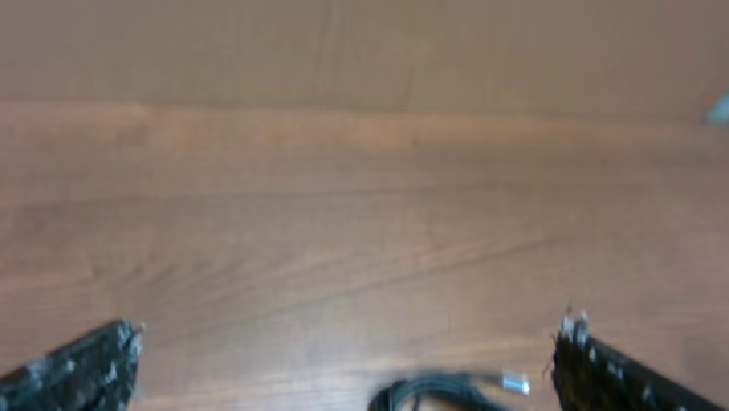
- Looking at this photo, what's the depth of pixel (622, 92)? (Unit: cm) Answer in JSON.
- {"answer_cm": 77.4}
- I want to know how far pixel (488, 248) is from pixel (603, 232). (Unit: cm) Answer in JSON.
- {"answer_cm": 18.9}
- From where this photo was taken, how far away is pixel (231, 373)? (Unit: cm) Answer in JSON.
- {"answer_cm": 36.1}
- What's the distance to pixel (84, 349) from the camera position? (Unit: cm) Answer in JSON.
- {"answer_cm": 7.6}
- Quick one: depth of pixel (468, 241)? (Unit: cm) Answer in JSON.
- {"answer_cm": 52.3}
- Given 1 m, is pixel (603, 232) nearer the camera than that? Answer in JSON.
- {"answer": true}
